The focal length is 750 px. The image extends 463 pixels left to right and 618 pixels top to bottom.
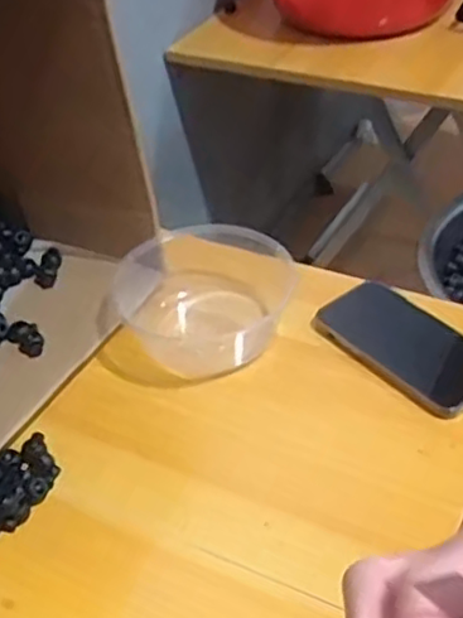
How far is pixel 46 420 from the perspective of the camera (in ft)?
1.82

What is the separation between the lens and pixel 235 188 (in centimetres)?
162.0

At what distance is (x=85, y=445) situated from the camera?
54.2 centimetres

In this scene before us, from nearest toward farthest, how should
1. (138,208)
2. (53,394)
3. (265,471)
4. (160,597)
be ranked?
(160,597), (265,471), (53,394), (138,208)

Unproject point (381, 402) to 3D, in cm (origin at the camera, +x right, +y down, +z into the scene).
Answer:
(11.3, 7.2, 55.5)

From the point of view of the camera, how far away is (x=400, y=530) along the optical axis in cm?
46.6

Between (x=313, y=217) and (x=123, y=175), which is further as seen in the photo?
(x=313, y=217)

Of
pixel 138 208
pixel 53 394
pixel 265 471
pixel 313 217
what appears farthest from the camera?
pixel 313 217

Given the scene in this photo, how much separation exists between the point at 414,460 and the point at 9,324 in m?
0.34

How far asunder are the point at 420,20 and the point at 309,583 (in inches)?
34.46

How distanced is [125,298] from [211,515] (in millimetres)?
237

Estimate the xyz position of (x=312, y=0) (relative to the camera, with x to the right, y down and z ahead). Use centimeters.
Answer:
(10.8, -40.2, 103.5)

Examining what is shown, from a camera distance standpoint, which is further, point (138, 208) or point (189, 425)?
point (138, 208)

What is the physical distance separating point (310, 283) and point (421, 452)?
19.9 centimetres

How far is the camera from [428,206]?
1.40m

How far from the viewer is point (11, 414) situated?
1.801 ft

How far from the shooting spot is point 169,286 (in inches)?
26.59

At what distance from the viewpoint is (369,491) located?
494 mm

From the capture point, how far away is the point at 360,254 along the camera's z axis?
4.875ft

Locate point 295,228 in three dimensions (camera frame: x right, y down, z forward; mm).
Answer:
(150, -180, 1755)

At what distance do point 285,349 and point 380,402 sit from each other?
0.09 meters

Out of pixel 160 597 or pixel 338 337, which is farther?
pixel 338 337

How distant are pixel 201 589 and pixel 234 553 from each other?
0.03 m
